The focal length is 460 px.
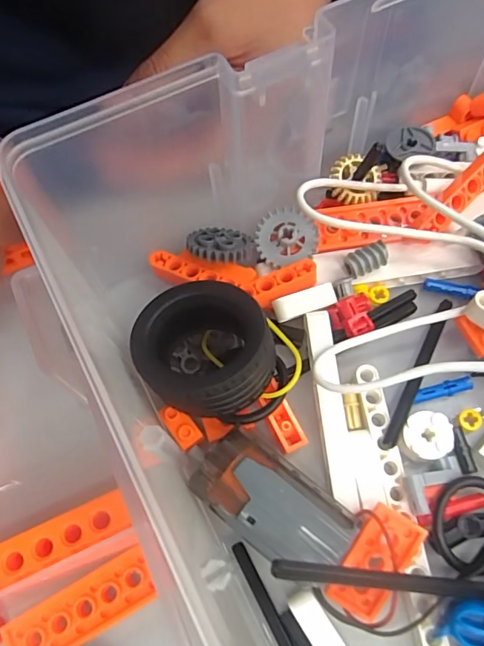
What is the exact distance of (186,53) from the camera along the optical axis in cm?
21.2

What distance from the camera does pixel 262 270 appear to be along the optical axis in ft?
0.584

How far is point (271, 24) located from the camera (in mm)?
213

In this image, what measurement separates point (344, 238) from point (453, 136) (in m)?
0.065

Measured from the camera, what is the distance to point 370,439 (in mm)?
148

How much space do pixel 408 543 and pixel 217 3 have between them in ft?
0.723

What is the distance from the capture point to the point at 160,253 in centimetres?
18.5

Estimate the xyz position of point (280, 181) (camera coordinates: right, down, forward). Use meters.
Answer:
(0.014, -0.051, 0.178)

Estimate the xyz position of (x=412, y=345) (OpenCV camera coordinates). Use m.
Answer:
(0.062, 0.009, 0.168)

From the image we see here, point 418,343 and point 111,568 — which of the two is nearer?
point 111,568

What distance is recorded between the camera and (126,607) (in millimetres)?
133

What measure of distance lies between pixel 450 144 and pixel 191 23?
12.0 centimetres

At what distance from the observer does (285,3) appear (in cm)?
21.5

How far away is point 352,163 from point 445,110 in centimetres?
5.5

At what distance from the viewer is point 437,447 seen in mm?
142

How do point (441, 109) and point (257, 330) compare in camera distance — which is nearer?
point (257, 330)

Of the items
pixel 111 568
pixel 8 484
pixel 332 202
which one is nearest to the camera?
pixel 111 568

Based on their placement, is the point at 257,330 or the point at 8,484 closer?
the point at 257,330

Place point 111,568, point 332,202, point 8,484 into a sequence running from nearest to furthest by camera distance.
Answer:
point 111,568 → point 8,484 → point 332,202

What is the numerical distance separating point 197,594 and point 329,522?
0.134ft

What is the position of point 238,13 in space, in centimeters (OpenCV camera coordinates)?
(-0.1, -13.0, 20.9)

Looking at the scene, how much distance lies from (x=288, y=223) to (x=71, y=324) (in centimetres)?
9.9

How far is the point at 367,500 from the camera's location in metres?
0.140
